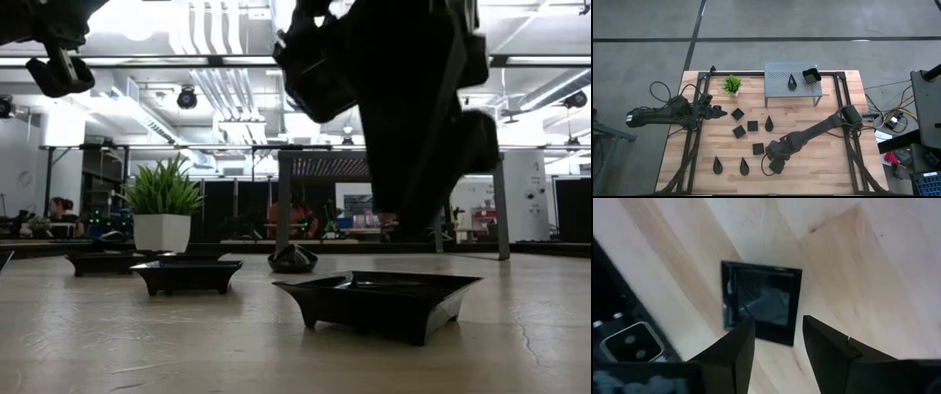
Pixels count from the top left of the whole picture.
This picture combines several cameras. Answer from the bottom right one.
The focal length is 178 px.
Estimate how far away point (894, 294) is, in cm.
11.6
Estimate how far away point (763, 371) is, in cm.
17.5
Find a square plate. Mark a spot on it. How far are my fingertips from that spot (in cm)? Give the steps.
Where the fingertips would meet: pixel (783, 324), depth ≈ 10.9 cm
Square plate: pixel (762, 302), depth ≈ 14.7 cm
Forward = object depth - fingertip depth = 14.7 - 10.9 = 3.8 cm
Right of the fingertips ≈ -1.4 cm
Down from the fingertips ≈ -1.2 cm
Straight-line distance = sqrt(forward^2 + right^2 + down^2) = sqrt(3.8^2 + (-1.4)^2 + (-1.2)^2) = 4.2 cm
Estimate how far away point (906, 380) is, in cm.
4.0
